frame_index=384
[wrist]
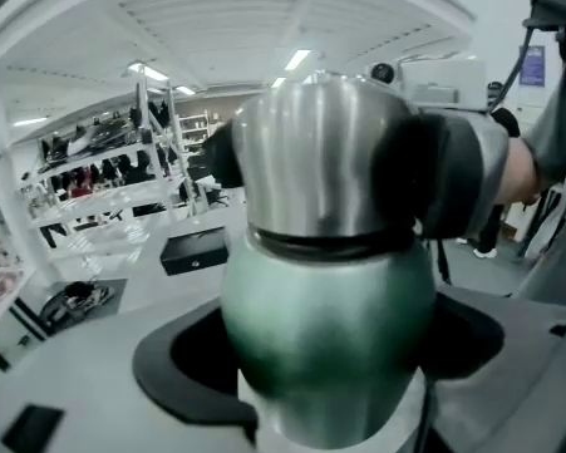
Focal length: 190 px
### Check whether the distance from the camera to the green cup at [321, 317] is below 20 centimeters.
yes

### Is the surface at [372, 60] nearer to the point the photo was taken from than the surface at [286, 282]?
no

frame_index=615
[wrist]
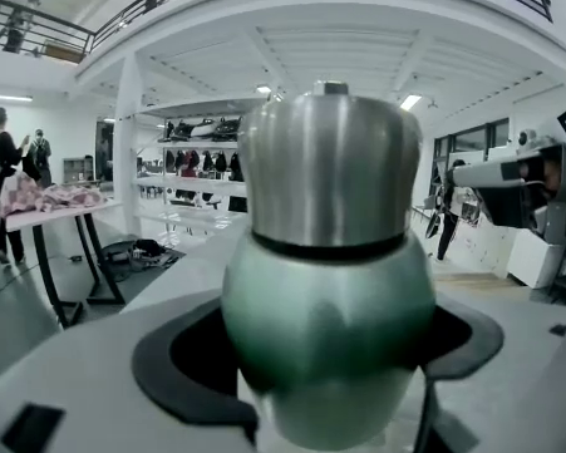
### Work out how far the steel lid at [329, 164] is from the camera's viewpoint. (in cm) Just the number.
7.1

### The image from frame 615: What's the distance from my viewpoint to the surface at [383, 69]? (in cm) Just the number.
201.1

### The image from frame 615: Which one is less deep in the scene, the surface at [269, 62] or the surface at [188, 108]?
surface at [188, 108]

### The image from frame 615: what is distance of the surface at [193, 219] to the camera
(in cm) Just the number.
214.8

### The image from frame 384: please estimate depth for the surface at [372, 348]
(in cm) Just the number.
7.2

